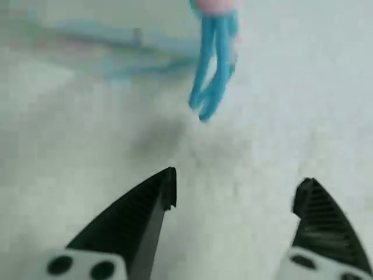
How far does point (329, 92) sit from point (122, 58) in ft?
0.655

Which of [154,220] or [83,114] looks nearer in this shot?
[154,220]

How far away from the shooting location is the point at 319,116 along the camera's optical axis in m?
0.210

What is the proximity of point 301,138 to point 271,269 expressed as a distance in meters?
0.099

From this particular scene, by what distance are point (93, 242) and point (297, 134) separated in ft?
0.569

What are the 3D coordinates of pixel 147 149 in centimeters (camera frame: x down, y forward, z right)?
(0.8, 23.5, -4.0)

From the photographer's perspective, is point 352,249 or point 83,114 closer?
point 352,249

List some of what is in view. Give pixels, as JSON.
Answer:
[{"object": "blue zip cord", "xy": [222, 58]}]

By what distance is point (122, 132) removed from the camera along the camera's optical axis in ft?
0.809

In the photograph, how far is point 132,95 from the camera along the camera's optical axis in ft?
0.846

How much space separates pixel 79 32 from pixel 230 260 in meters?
0.284

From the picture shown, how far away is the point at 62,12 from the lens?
0.317m

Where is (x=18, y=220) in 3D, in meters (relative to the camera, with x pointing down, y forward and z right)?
(0.074, 0.240, -0.159)

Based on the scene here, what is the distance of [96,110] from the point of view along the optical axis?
10.30 inches

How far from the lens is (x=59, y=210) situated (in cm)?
23.4

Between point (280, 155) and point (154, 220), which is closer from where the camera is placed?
point (154, 220)

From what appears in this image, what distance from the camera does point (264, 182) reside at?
20.1cm

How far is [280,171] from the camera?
202 mm
